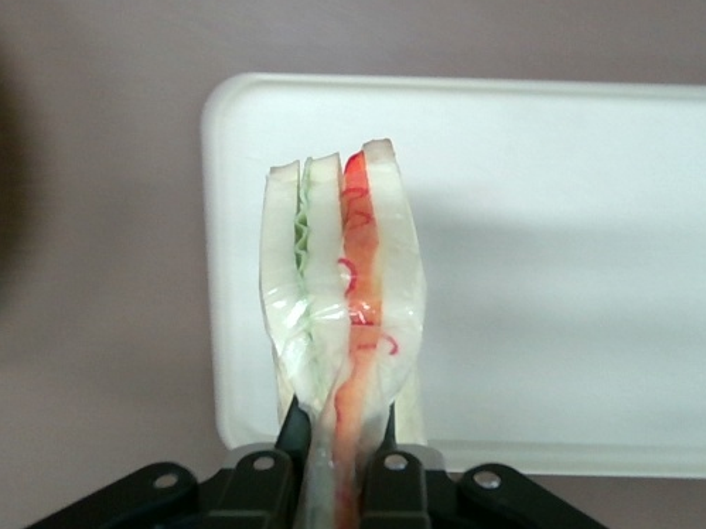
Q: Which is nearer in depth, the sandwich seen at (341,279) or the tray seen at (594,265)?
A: The sandwich
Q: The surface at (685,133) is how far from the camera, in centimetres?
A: 32.7 centimetres
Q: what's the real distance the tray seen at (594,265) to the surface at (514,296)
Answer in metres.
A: 0.056 metres
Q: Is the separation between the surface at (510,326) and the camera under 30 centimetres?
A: Nope
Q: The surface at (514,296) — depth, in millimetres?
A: 361 millimetres
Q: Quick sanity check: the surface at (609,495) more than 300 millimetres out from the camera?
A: Yep
